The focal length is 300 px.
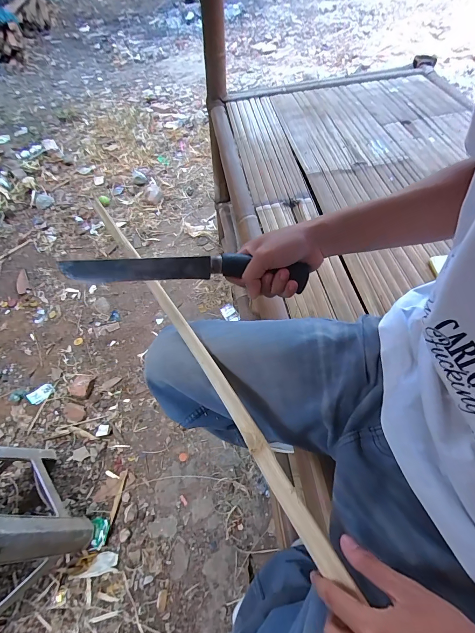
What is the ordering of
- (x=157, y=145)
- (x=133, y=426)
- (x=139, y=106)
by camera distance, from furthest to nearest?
(x=139, y=106)
(x=157, y=145)
(x=133, y=426)

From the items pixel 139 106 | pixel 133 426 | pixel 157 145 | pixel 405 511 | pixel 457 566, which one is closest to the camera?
pixel 457 566

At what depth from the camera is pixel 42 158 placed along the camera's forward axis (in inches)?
80.54

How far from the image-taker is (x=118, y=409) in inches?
45.65

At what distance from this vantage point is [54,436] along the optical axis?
3.685 feet

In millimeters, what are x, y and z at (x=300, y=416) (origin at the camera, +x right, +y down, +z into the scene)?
(84, 132, 403)

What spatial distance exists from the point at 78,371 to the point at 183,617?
89.4cm

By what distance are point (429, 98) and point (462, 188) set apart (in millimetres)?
901

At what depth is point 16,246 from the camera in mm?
1666

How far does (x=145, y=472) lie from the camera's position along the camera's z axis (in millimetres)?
1037

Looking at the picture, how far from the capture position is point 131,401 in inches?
46.32

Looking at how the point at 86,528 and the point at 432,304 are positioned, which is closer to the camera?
the point at 432,304

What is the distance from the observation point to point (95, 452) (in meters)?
1.083

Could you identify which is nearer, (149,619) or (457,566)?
(457,566)

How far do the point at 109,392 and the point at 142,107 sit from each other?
88.65 inches

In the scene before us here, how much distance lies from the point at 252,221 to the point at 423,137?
1.836 ft

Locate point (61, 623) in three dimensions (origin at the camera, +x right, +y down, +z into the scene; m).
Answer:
(-0.492, 0.860, 0.854)

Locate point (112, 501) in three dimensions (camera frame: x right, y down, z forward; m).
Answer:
(-0.411, 0.607, 1.000)

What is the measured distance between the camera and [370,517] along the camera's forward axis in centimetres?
32.3

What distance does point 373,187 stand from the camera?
748 millimetres

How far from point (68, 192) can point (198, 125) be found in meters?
1.000

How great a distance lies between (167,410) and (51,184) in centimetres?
202.7
